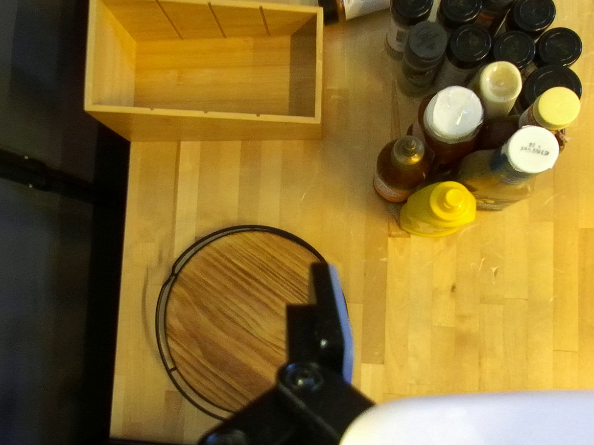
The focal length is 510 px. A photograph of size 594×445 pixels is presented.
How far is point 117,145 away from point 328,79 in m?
0.466

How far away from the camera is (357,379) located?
64.5 cm

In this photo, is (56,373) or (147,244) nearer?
(147,244)

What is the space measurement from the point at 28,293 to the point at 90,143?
0.305m

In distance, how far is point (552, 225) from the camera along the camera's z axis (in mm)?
648

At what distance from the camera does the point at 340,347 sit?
10.9cm

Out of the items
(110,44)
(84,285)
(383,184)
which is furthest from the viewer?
(84,285)

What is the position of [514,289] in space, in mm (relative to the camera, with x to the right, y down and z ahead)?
(266, 83, 642)

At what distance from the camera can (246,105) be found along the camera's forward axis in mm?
694

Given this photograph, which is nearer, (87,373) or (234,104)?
(234,104)

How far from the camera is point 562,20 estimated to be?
26.72 inches

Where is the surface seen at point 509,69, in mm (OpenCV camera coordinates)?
(213, -154, 538)

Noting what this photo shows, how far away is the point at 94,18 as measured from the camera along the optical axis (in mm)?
604

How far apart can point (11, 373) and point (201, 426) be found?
0.915 ft

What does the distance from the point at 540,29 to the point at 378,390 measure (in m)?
0.450

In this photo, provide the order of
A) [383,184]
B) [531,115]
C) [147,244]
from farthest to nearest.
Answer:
[147,244] > [383,184] > [531,115]

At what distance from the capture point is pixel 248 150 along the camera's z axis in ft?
2.279

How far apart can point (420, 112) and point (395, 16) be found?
0.404 feet

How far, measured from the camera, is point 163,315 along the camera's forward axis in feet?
2.141

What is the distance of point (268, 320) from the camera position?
2.094ft

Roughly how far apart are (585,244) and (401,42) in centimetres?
33.2

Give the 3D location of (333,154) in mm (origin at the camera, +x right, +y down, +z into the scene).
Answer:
(48, -89, 684)

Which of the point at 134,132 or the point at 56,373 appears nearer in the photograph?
the point at 134,132
